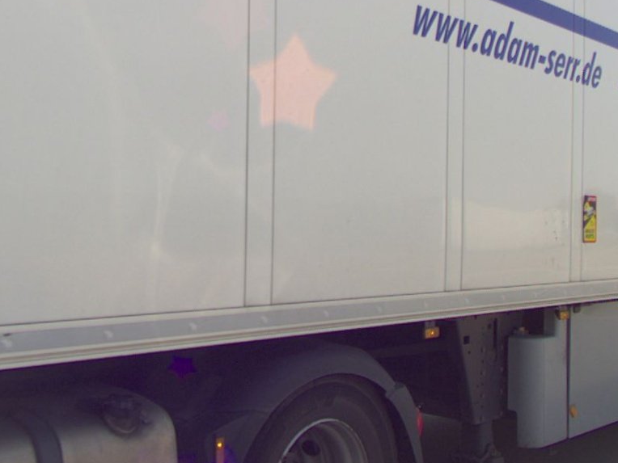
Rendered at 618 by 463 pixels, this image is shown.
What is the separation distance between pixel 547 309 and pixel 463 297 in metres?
1.52

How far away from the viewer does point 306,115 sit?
2912 mm

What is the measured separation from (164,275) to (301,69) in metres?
0.93

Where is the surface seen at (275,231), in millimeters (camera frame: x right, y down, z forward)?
(-125, -1, 2770)

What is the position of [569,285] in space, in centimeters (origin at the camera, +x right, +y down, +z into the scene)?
(134, 28, 446)

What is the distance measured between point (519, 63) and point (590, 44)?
0.78 metres

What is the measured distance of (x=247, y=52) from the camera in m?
2.68

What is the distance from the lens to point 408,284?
11.0 feet

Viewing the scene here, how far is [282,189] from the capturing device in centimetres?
283

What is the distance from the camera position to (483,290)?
3.66m

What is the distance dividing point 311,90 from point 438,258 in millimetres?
995

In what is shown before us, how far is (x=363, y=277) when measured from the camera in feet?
10.4

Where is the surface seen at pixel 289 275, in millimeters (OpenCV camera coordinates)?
(-78, 148, 2840)

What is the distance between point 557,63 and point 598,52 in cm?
53

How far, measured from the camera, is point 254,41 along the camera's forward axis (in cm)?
269

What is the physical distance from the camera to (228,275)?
8.59 ft

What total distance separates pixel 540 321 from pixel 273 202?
2.79m

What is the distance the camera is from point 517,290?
4.01 m
